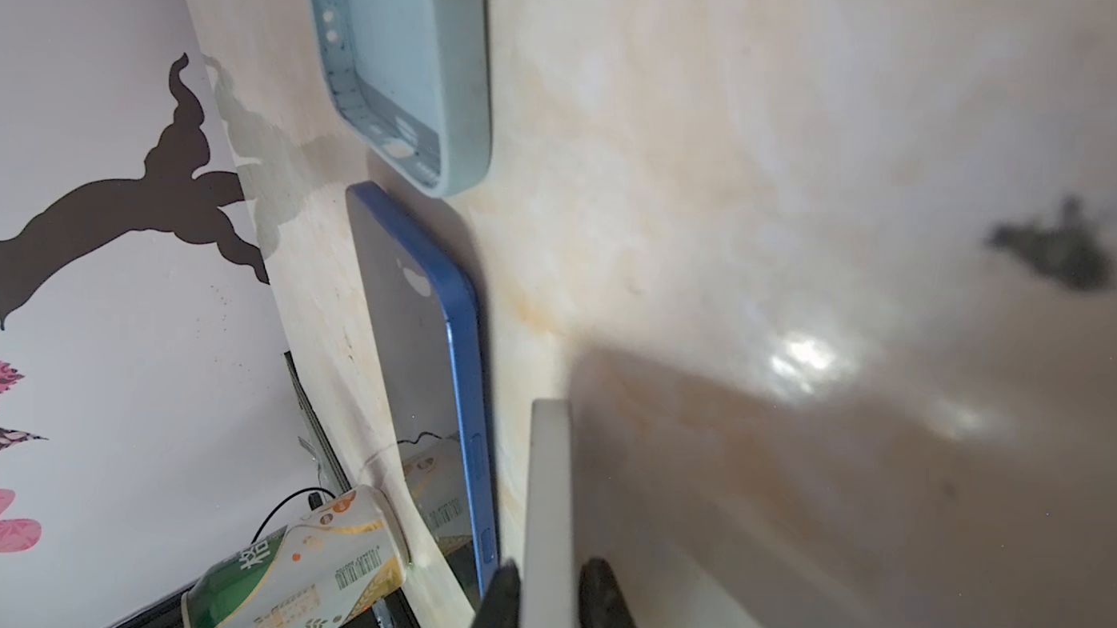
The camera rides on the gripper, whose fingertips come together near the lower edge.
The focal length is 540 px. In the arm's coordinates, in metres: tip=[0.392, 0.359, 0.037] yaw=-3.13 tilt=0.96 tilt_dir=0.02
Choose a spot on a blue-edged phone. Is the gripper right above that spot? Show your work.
Blue-edged phone: pixel (420, 293)
Going straight down, the gripper lands at: (633, 528)
Offset right in the image ≈ -0.065 m
Offset up in the image ≈ 0.026 m
Image right, in the arm's axes = (cos(yaw), sin(yaw)) = (cos(-3.13), sin(-3.13)) = (-1.000, -0.012)
Image up, in the arm's axes = (-sin(yaw), cos(yaw)) = (0.012, -1.000)
Move = offset right × image right + offset up × image up = -0.065 × (-1.000, -0.012) + 0.026 × (0.012, -1.000) = (0.065, -0.025) m
New position = tip + move = (0.392, 0.359) + (0.065, -0.025) = (0.457, 0.334) m
Length of the move = √(0.065² + (-0.025)²) = 0.070 m
Lined up (within 0.02 m)? 0.070 ≥ 0.02, so no
